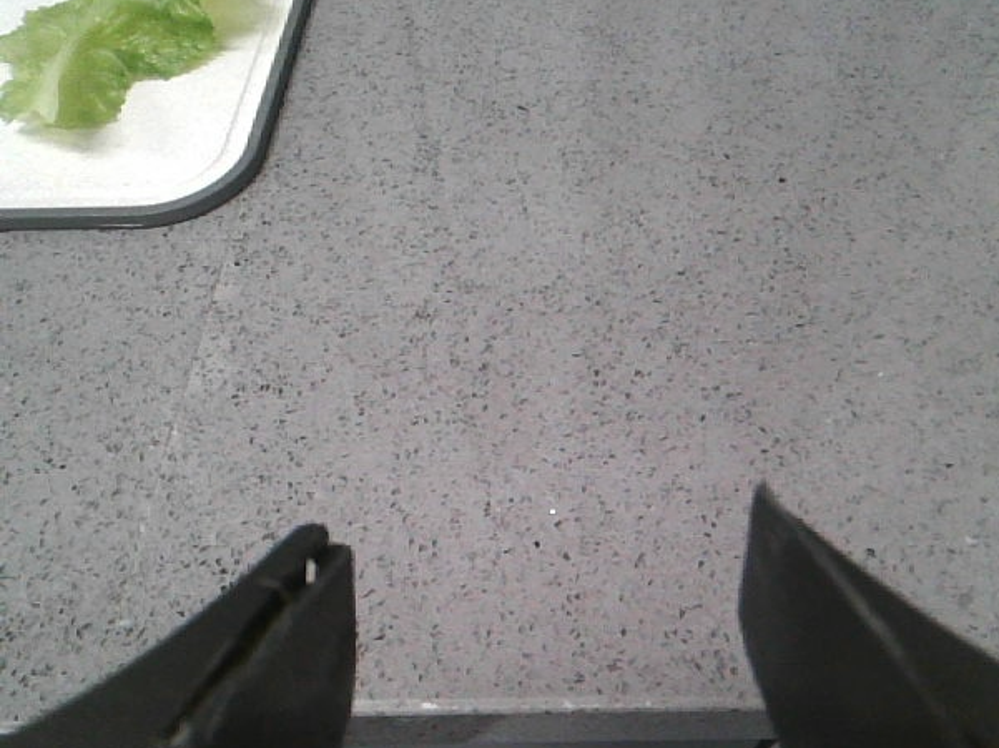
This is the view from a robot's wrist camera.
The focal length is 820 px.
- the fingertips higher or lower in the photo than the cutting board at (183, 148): lower
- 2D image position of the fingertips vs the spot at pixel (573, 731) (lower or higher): higher
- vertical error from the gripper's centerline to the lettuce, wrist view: 8 centimeters up
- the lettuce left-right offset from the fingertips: 20 centimeters left
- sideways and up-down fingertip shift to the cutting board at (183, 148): 16 centimeters left / 3 centimeters up
